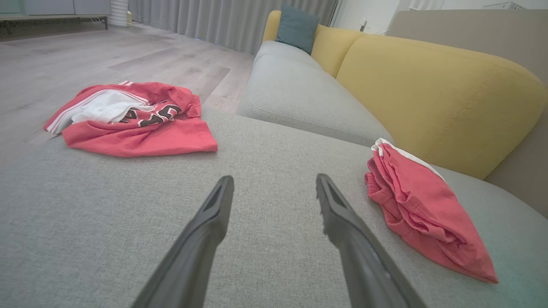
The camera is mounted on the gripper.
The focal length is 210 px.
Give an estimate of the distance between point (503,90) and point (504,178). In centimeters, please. 31.7
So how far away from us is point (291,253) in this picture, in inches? 8.2
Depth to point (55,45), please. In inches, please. 59.3
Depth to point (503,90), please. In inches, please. 21.1
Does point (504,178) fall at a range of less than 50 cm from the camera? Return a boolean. False
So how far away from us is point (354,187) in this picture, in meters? 0.320
